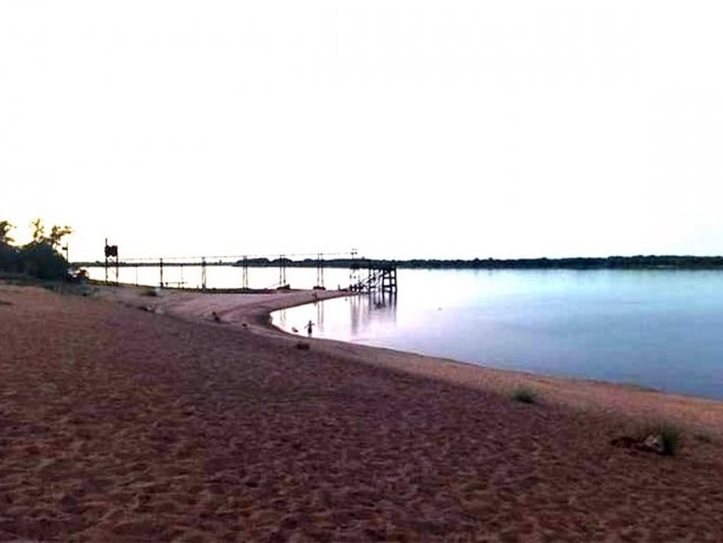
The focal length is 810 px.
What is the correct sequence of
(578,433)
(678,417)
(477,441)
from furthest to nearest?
(678,417) > (578,433) > (477,441)

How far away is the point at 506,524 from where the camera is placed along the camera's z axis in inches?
261

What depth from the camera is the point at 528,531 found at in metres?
6.51

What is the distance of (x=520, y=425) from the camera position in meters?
11.9

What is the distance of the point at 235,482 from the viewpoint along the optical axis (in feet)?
22.2

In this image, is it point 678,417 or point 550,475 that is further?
point 678,417

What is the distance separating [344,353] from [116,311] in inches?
298

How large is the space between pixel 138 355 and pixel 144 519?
8.50 meters

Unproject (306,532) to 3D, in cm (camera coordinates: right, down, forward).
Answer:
(-39, 187, 579)

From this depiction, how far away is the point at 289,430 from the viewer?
9143 millimetres

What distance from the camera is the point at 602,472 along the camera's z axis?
9.29 metres

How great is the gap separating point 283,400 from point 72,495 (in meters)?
5.42

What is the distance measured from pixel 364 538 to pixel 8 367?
22.8ft

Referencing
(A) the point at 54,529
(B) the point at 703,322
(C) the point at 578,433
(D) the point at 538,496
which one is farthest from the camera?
(B) the point at 703,322

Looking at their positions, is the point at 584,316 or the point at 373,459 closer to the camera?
the point at 373,459

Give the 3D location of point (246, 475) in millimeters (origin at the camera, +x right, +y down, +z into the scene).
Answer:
(-991, 1762, 6998)

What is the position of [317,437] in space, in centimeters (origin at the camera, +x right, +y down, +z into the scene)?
(-49, 184, 896)

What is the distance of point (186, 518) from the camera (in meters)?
5.73

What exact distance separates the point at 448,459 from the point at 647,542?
8.40ft

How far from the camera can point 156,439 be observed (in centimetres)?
784

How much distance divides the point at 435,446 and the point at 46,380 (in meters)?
4.89

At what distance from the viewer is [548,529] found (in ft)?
21.8
